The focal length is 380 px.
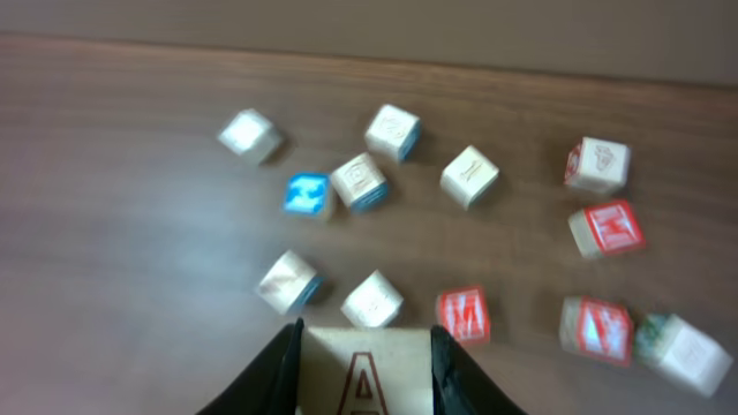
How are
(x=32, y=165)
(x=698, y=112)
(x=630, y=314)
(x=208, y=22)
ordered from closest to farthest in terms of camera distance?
(x=630, y=314), (x=698, y=112), (x=208, y=22), (x=32, y=165)

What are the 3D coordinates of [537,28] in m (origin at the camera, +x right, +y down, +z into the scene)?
(0.127, -0.132, 0.274)

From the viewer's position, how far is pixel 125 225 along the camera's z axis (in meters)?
0.346

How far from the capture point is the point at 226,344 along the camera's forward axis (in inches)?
12.02

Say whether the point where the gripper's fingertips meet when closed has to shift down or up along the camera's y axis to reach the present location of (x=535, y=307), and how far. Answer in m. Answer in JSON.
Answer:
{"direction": "down", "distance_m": 0.041}

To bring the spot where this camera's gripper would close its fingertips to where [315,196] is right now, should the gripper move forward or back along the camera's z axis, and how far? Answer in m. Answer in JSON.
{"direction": "forward", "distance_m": 0.200}

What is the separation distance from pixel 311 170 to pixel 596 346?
0.826 feet

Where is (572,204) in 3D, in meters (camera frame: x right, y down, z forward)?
(0.165, -0.001, 0.296)

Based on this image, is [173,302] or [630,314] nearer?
[630,314]

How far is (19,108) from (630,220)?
588mm

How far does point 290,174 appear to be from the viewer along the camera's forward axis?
0.336 metres

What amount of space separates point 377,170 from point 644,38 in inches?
8.55

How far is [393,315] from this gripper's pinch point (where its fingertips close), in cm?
18.7

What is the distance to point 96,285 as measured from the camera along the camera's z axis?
33.5 cm

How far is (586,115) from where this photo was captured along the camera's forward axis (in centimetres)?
31.3

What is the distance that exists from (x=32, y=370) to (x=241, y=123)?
28.1cm

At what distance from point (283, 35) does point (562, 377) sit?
14.27 inches

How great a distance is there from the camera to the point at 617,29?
0.261m

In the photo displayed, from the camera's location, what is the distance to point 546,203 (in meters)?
0.299

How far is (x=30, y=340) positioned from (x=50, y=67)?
289 millimetres

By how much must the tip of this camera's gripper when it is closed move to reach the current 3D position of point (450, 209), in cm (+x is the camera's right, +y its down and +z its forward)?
(7.0, -3.2, 21.3)

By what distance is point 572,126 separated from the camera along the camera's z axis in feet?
1.024

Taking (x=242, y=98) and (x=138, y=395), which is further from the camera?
(x=242, y=98)

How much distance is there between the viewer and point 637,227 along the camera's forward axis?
257mm

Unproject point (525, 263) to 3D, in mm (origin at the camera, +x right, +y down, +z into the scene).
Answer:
(124, 44, 290)

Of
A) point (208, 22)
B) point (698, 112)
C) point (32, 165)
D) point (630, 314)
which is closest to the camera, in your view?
point (630, 314)

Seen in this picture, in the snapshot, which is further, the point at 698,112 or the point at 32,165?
the point at 32,165
